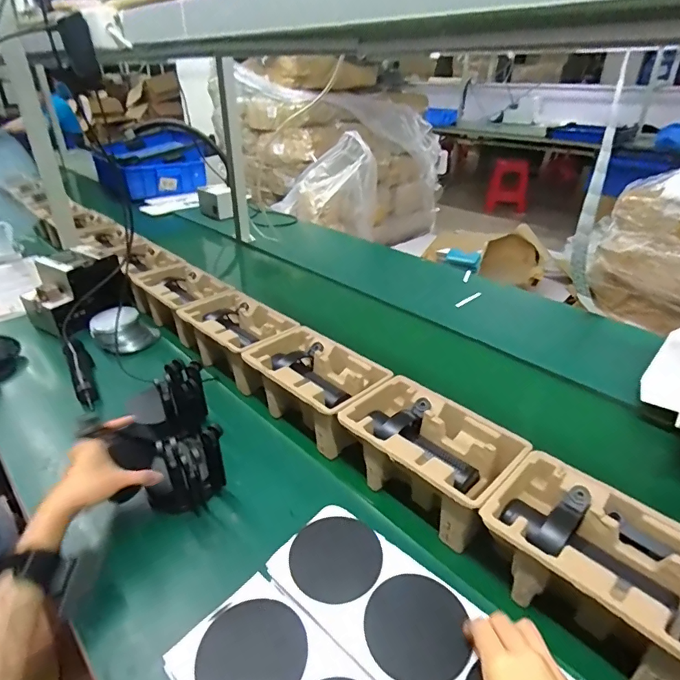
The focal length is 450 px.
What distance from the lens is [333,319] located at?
1785 mm

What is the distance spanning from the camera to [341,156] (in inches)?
71.93

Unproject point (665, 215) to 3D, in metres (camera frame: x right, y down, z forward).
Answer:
(1.240, -0.475, 1.728)

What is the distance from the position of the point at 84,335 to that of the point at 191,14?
0.730 m

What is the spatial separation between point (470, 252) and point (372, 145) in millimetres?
829

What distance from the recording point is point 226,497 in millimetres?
635

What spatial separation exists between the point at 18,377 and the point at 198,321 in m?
0.371

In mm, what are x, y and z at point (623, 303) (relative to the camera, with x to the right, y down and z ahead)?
(1234, -157, 1974)

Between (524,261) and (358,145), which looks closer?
(358,145)

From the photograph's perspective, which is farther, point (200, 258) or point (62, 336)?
point (200, 258)

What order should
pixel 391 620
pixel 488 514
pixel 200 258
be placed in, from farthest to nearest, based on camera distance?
pixel 200 258, pixel 488 514, pixel 391 620

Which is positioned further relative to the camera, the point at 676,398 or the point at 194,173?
the point at 194,173

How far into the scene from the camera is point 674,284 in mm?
1774

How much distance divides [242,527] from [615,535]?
444 millimetres

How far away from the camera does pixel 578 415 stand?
36.78 inches

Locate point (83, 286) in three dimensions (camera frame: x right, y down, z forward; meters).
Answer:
(-0.578, -0.122, 1.022)

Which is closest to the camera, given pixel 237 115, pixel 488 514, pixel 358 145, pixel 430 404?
pixel 488 514

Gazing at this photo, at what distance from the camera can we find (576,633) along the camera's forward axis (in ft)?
1.600

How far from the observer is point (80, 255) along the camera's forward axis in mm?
1055

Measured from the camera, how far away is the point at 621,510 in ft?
1.690

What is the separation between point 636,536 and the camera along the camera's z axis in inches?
19.60

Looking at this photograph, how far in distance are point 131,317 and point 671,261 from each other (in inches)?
73.98

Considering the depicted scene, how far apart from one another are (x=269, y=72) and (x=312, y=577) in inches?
102.49
